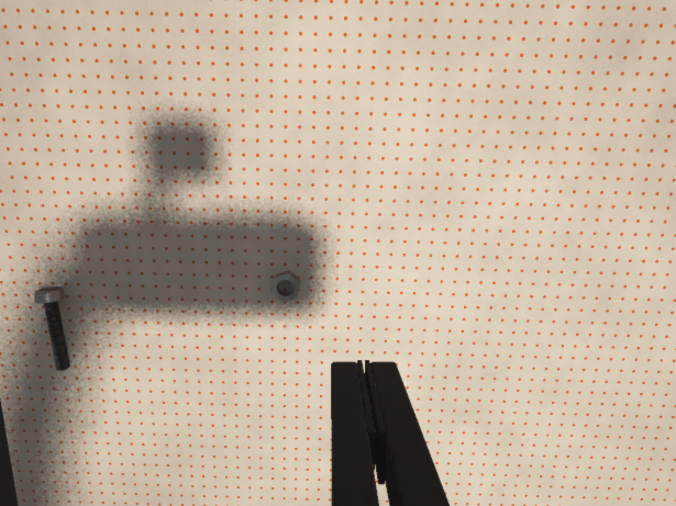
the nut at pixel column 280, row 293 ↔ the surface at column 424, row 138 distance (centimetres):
12.3
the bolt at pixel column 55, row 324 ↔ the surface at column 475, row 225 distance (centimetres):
26.1
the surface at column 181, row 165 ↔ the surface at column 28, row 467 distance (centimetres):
23.8
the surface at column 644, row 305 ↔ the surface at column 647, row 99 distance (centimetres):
12.2
